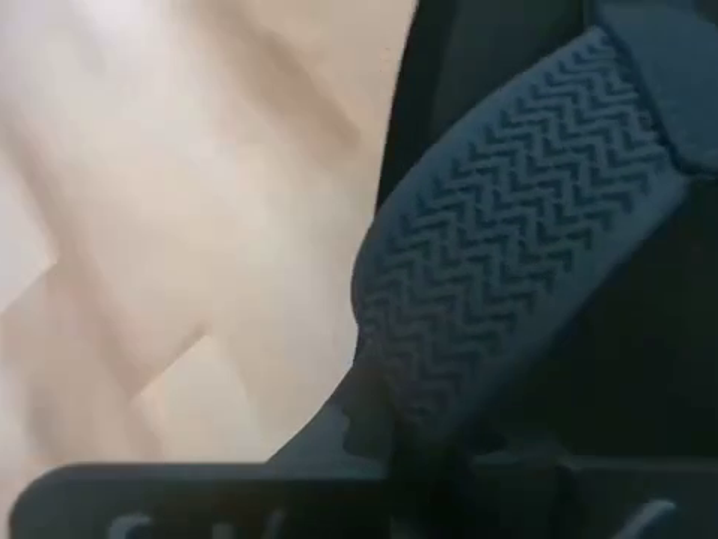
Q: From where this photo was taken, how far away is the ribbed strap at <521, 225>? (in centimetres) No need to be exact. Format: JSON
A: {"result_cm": 7}
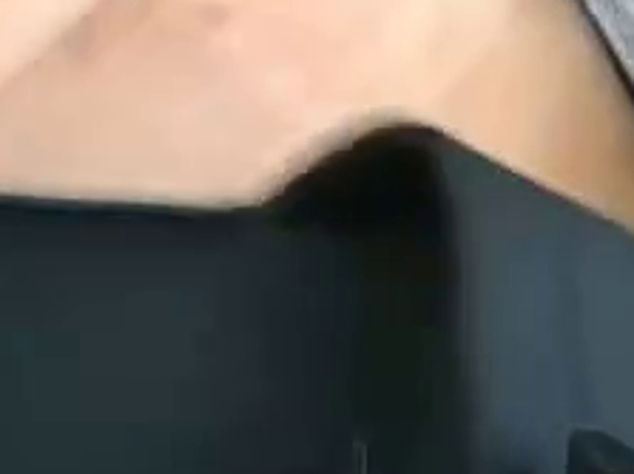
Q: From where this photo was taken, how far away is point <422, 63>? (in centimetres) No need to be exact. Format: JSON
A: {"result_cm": 22}
